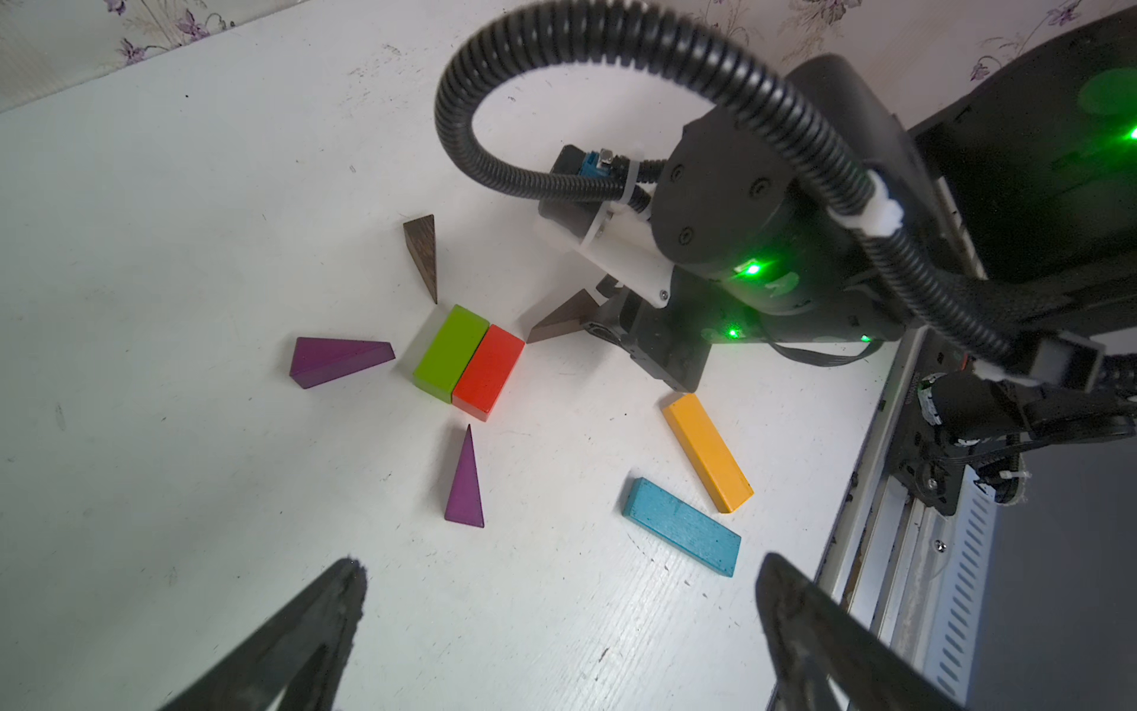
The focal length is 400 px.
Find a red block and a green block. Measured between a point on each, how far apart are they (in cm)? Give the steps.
Red block: pixel (499, 351), depth ≈ 29.7 cm
Green block: pixel (447, 356), depth ≈ 28.6 cm
Offset across the image ≈ 3.5 cm
Depth offset = 29.7 - 28.6 = 1.1 cm
Total distance = sqrt(offset across the image^2 + depth offset^2) = sqrt(3.5^2 + 1.1^2) = 3.7 cm
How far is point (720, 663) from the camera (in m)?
0.285
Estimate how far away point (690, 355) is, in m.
0.250
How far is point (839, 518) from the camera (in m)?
0.350
